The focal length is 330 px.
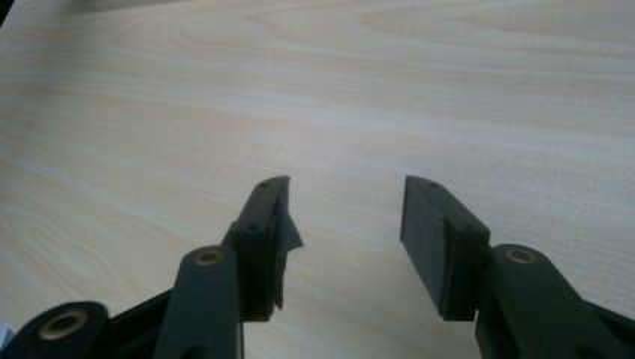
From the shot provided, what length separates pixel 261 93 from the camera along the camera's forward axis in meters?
0.193

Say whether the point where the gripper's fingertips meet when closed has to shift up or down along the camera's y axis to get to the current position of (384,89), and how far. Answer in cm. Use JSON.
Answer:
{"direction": "up", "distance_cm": 5.1}

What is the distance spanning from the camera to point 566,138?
0.122 meters

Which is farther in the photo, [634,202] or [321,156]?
[321,156]

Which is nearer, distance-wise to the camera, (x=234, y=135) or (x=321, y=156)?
(x=321, y=156)

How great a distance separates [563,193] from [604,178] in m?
0.013

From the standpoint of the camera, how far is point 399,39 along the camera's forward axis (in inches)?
6.40

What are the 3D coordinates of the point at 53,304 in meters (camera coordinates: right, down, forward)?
(-0.186, 0.088, 0.227)

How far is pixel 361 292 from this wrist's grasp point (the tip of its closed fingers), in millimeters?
52

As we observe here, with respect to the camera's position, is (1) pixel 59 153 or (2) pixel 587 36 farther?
(1) pixel 59 153

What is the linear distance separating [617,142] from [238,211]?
6.54 inches

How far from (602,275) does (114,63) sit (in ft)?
1.099

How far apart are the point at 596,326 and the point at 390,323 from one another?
0.092 metres

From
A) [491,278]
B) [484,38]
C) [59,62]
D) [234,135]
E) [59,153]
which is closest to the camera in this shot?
[491,278]

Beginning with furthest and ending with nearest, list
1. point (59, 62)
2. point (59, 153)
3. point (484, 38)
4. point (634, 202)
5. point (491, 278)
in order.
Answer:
1. point (59, 62)
2. point (59, 153)
3. point (484, 38)
4. point (634, 202)
5. point (491, 278)

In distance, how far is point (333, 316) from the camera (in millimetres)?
144

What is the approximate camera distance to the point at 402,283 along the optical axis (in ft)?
0.443

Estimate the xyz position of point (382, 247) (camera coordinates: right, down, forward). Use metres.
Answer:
(0.029, 0.030, 0.142)

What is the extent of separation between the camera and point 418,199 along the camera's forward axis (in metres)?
0.092

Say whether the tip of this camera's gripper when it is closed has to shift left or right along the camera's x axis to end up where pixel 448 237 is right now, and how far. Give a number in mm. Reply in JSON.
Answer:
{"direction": "right", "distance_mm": 21}

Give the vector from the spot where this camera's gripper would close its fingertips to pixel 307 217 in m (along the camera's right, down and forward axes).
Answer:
(-0.013, 0.012, 0.048)

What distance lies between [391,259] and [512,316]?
0.277ft

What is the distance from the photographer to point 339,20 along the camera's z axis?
0.595 ft

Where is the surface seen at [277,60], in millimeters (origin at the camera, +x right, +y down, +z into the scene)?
(-23, -71, 194)

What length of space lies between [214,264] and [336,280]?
9.0 cm

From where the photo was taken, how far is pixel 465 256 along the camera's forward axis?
0.070 m

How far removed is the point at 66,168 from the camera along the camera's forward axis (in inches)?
10.29
